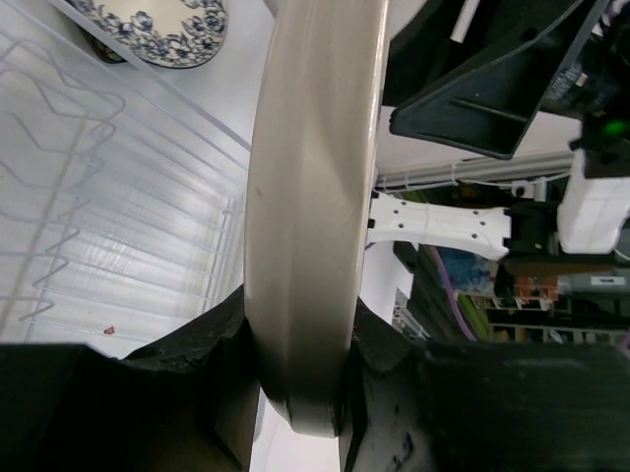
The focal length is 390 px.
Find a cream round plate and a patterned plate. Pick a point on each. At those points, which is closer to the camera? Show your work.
Cream round plate: at (313, 147), depth ~ 7.5 cm
Patterned plate: at (175, 33), depth ~ 44.3 cm
Comparison: 7.5 < 44.3
Closer: cream round plate
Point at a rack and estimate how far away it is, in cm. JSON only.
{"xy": [121, 191], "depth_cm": 41.4}
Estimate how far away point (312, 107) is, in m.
0.074
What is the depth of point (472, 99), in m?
0.208
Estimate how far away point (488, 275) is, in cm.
400.3
